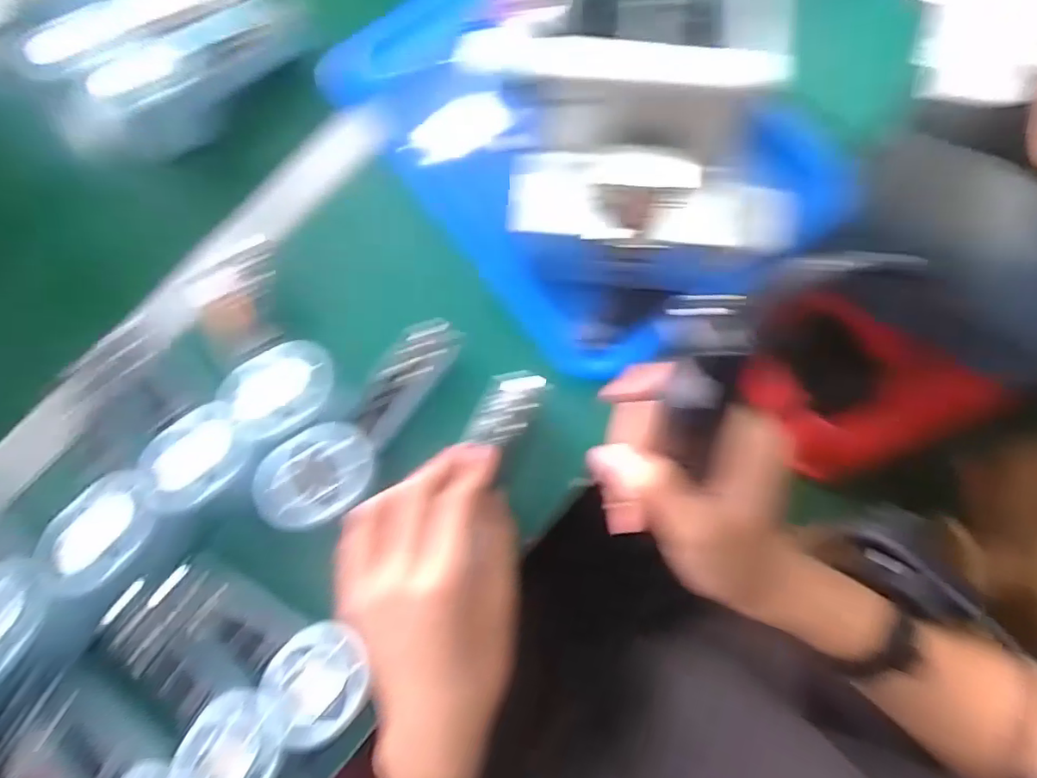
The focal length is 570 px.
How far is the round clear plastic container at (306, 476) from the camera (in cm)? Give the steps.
Edges: (253, 478), (374, 478)
True size ≈ 7.8 cm
Size in pixels = 374 − 253 = 121 px
Distance = focal length × true size / size in pixels = 570 × 7.8 / 121 = 36.7 cm
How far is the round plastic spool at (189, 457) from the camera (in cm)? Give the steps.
Edges: (148, 496), (245, 433)
True size ≈ 7.5 cm
Size in pixels = √((245 − 148)² + (496 − 433)²) = 116 px
Distance = focal length × true size / size in pixels = 570 × 7.5 / 116 = 36.9 cm
